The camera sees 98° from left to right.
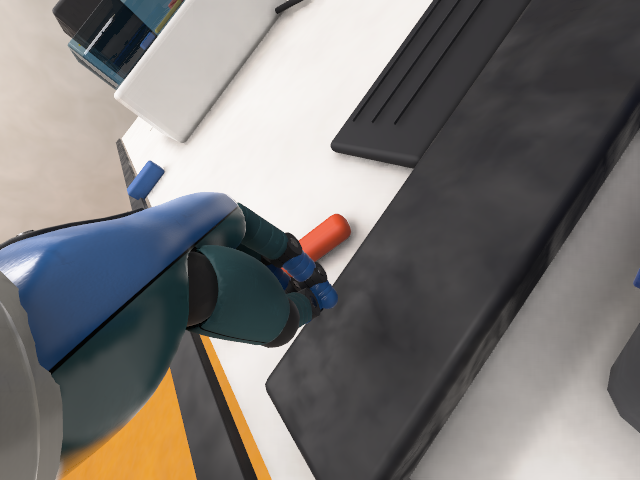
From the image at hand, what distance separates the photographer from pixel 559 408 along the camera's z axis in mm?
152

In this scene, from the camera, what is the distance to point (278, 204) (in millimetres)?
418

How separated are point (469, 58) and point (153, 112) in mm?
905

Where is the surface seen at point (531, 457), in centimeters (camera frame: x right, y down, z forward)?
(11.3, 11.6, 14.9)

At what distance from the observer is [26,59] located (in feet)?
9.04

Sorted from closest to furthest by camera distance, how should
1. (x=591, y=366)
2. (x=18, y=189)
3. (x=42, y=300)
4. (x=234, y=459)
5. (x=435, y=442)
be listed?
(x=42, y=300), (x=591, y=366), (x=435, y=442), (x=234, y=459), (x=18, y=189)

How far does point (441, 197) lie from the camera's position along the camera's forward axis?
203 millimetres

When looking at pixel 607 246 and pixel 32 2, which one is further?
pixel 32 2

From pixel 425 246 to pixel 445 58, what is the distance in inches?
9.85

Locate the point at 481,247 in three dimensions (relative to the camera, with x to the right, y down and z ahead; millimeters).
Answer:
(98, 5, 170)

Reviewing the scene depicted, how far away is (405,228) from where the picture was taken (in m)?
0.21

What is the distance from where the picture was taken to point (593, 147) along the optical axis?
159 mm

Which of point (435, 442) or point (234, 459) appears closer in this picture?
point (435, 442)

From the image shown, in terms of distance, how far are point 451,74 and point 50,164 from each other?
14.040 feet

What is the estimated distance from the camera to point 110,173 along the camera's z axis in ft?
11.33

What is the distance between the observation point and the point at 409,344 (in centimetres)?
17.0

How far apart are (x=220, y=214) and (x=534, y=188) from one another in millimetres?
179

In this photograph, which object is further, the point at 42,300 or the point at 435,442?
the point at 435,442

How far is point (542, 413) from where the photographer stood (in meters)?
0.15

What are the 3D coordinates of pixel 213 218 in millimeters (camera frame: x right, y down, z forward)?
(-39, -8, 103)

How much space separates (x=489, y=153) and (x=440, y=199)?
4.5 cm

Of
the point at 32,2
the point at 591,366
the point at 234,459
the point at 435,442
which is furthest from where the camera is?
the point at 32,2

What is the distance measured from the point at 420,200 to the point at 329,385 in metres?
0.15
